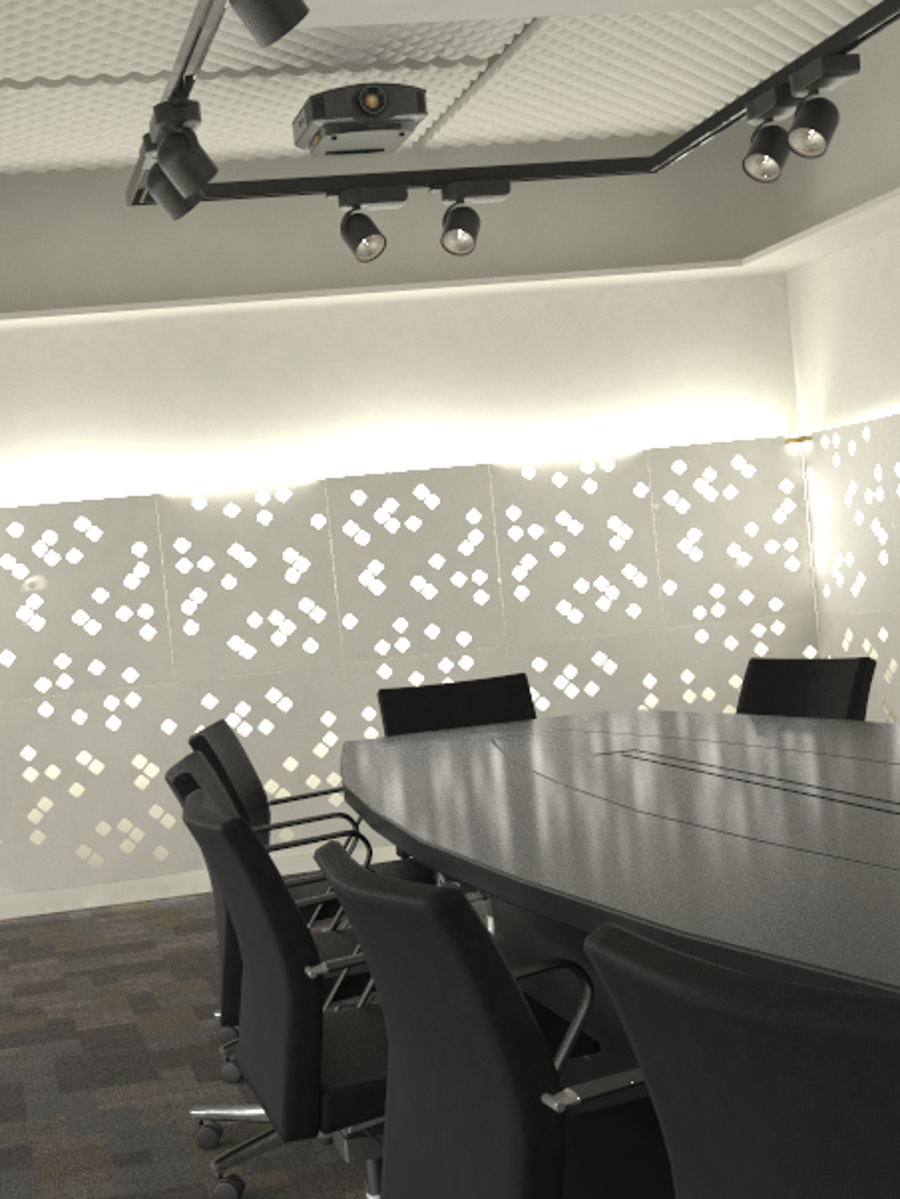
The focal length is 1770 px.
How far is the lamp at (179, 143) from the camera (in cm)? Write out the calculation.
Opposite edges: (168, 99), (196, 200)
True size ~ 21.9 cm
Size in the image = sqrt((196 - 168)**2 + (200 - 99)**2) = 105 px
Distance = focal length * true size / size in the image = 1770 * 21.9 / 105 = 369.2 cm
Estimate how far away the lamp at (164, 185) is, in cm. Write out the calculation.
Opposite edges: (168, 138), (188, 212)
True size ~ 17.0 cm
Size in the image = sqrt((188 - 168)**2 + (212 - 138)**2) = 77 px
Distance = focal length * true size / size in the image = 1770 * 17.0 / 77 = 390.8 cm
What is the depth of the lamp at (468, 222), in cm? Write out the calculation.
Opposite edges: (467, 181), (467, 254)
True size ~ 19.5 cm
Size in the image = 254 - 181 = 73 px
Distance = focal length * true size / size in the image = 1770 * 19.5 / 73 = 472.8 cm
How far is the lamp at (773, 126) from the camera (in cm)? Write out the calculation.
Opposite edges: (776, 86), (763, 182)
True size ~ 22.5 cm
Size in the image = sqrt((776 - 763)**2 + (182 - 86)**2) = 97 px
Distance = focal length * true size / size in the image = 1770 * 22.5 / 97 = 410.6 cm
